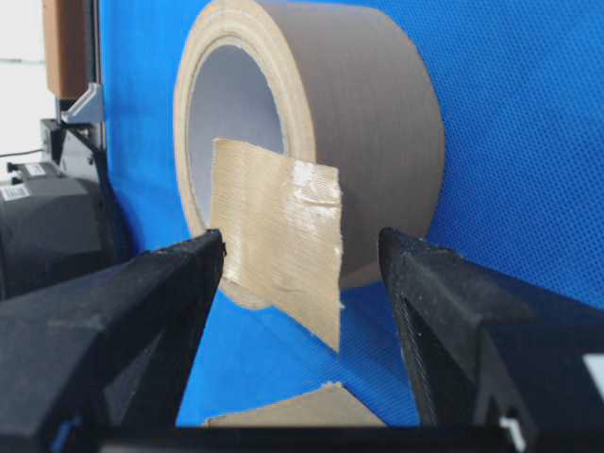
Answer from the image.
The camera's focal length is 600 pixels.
lens-to-tape roll at pixel [369, 123] distance: 0.154 metres
camera-to-spot at [550, 252] distance: 0.143 metres
camera range to the spot at [432, 205]: 0.172 metres
nearer to lens (the spot at [437, 192] / the spot at [595, 231]): the spot at [595, 231]
depth reading for the spot at [471, 247]: 0.164 metres
measured distance the spot at [432, 205] to the tape roll at pixel [369, 123]: 0.034 metres
more distant: the spot at [528, 361] or the spot at [25, 218]: the spot at [25, 218]
direct distance the spot at [437, 192]–the spot at [550, 252]: 0.038 metres
